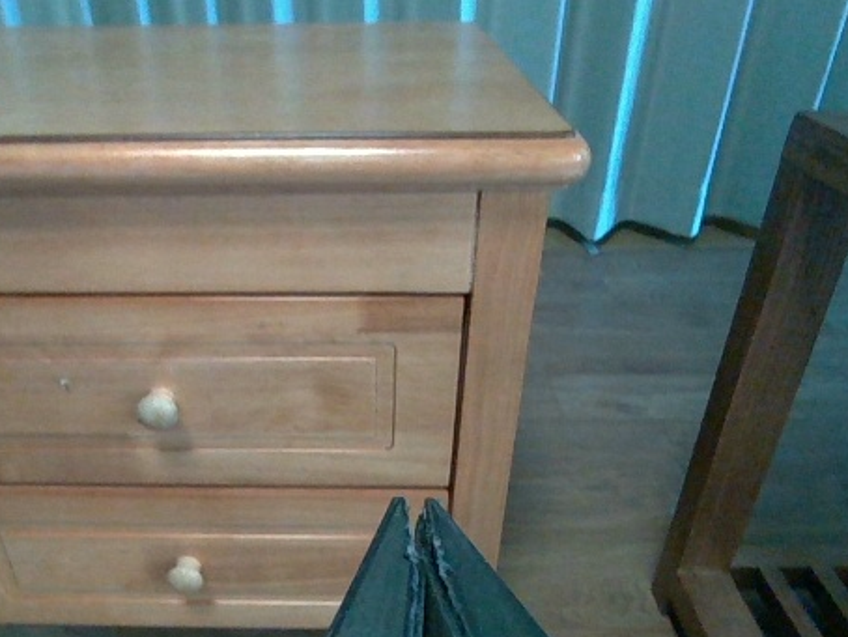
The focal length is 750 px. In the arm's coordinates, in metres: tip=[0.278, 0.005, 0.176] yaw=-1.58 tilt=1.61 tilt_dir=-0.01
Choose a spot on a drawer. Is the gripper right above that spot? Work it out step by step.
Drawer: pixel (15, 396)
Where the gripper would land: below the picture
Offset right in the picture ≈ -0.218 m
Offset up in the picture ≈ 0.319 m
Picture right, in the arm's axes = (cos(yaw), sin(yaw)) = (cos(-1.58), sin(-1.58)) = (-0.009, -1.000)
Picture up, in the arm's axes = (-sin(yaw), cos(yaw)) = (1.000, -0.009)
Move = offset right × picture right + offset up × picture up = -0.218 × (-0.009, -1.000) + 0.319 × (1.000, -0.009) = (0.321, 0.215) m
New position = tip + move = (0.278, 0.005) + (0.321, 0.215) = (0.599, 0.220) m
Distance to move = √(0.321² + 0.215²) = 0.386 m
Lined up (within 0.02 m)? 0.386 ≥ 0.02, so no
